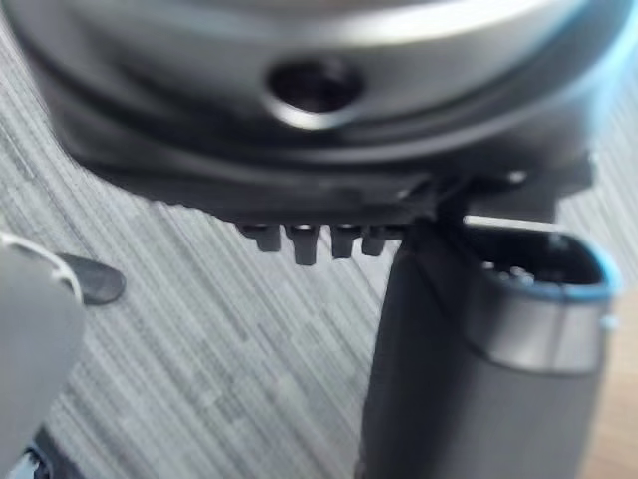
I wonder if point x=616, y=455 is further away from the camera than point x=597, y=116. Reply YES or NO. YES
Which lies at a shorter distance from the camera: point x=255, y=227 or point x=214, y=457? Point x=255, y=227
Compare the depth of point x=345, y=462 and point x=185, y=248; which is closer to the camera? Point x=185, y=248
